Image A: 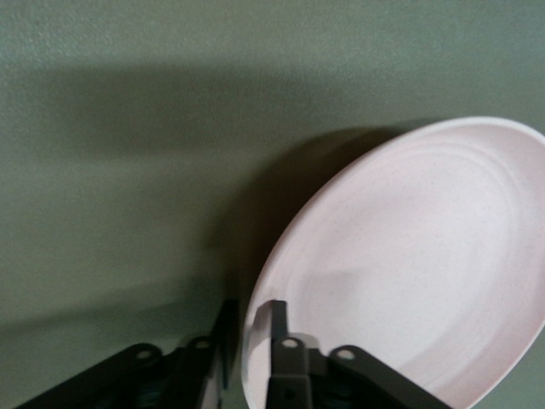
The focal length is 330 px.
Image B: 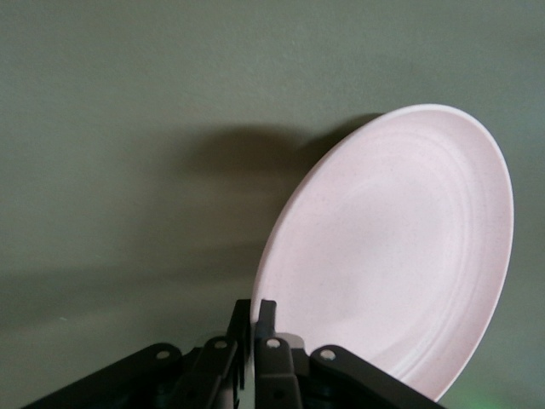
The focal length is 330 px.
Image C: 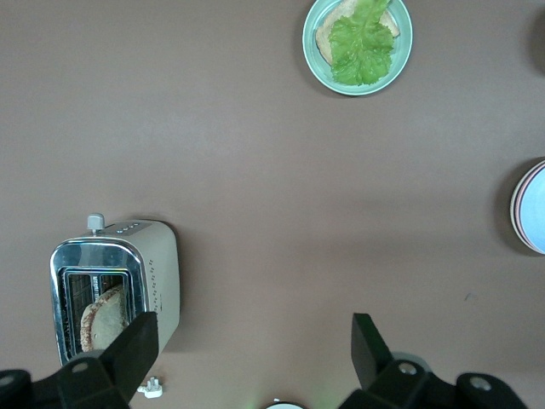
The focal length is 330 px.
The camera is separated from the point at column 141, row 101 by 639mm.
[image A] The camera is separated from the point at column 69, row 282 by 128mm.
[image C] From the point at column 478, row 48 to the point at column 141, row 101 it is 646mm.
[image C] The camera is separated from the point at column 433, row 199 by 653mm.
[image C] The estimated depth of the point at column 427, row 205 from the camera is 655mm.
